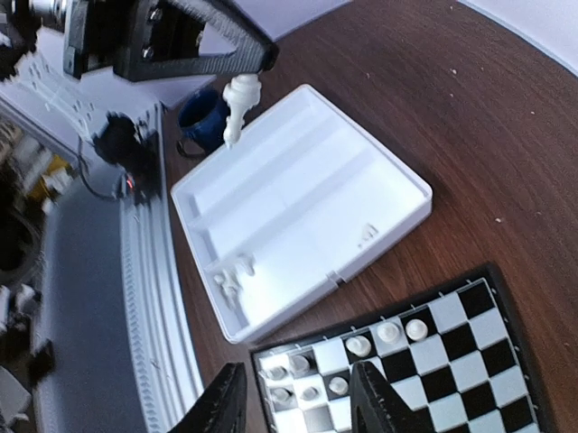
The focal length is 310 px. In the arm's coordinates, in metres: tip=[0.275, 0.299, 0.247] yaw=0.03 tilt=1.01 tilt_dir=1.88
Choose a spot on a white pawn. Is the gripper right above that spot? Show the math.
White pawn: pixel (358, 345)
Going straight down, the gripper lands at: (390, 373)
Error right in the picture ~ -0.027 m
Error up in the picture ~ 0.032 m
Picture right, in the arm's axes = (cos(yaw), sin(yaw)) = (cos(0.03), sin(0.03)) = (1.000, 0.030)
Picture up, in the arm's axes = (-sin(yaw), cos(yaw)) = (-0.030, 1.000)
Move = error right * picture right + error up * picture up = -0.027 * (1.000, 0.030) + 0.032 * (-0.030, 1.000) = (-0.028, 0.031) m
Target = tip + move = (0.275, 0.299) + (-0.028, 0.031) = (0.247, 0.330) m
Length of the move = sqrt((-0.028)**2 + 0.031**2) = 0.042 m
Lined up (within 0.02 m)? 0.042 >= 0.02, so no
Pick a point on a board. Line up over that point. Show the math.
Board: pixel (468, 378)
Going straight down, the gripper lands at: (390, 373)
Error right in the picture ~ 0.078 m
Error up in the picture ~ -0.017 m
Picture right, in the arm's axes = (cos(yaw), sin(yaw)) = (cos(0.03), sin(0.03)) = (1.000, 0.030)
Picture up, in the arm's axes = (-sin(yaw), cos(yaw)) = (-0.030, 1.000)
Move = error right * picture right + error up * picture up = 0.078 * (1.000, 0.030) + (-0.017) * (-0.030, 1.000) = (0.079, -0.015) m
Target = tip + move = (0.275, 0.299) + (0.079, -0.015) = (0.354, 0.284) m
Length of the move = sqrt(0.079**2 + (-0.015)**2) = 0.080 m
Lined up already (within 0.02 m)? 0.080 >= 0.02, so no
